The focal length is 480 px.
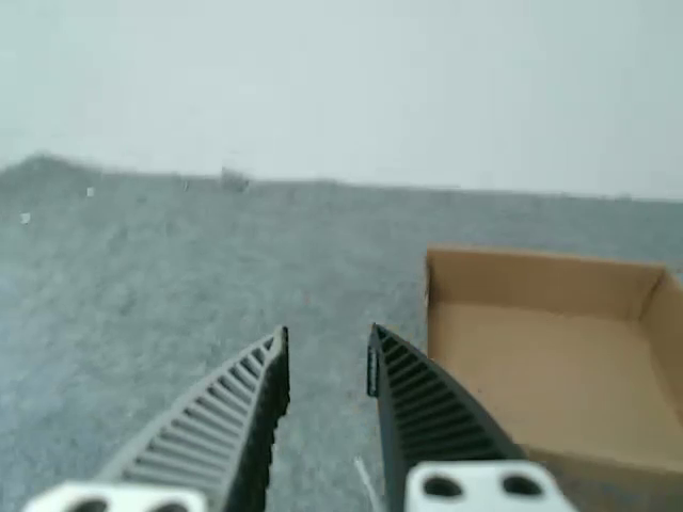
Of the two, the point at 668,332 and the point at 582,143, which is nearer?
the point at 668,332

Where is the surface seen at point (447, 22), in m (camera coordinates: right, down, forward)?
(0.099, -0.218, 0.443)

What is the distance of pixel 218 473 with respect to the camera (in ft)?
0.26

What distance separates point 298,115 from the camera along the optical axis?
1.721 feet

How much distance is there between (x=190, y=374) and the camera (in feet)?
1.06

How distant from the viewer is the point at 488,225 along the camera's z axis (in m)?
0.49

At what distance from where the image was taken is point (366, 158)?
546 millimetres

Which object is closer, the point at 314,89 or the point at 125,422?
the point at 125,422

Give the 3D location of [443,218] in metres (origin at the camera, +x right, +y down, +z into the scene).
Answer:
(0.106, -0.043, 0.493)

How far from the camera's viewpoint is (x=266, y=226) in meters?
0.48

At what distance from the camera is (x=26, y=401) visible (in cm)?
31.6

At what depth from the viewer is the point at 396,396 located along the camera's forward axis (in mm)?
103

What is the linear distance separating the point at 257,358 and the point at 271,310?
0.27 meters

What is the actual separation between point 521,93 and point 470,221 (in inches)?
5.27

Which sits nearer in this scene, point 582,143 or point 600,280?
point 600,280

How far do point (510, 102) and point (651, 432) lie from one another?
1.069ft

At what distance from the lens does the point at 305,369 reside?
1.113ft

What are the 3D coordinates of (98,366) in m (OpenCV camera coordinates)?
(-0.166, 0.073, 0.333)

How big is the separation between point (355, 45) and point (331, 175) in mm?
152

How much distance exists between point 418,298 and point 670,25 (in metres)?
0.33

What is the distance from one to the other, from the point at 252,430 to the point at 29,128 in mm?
651
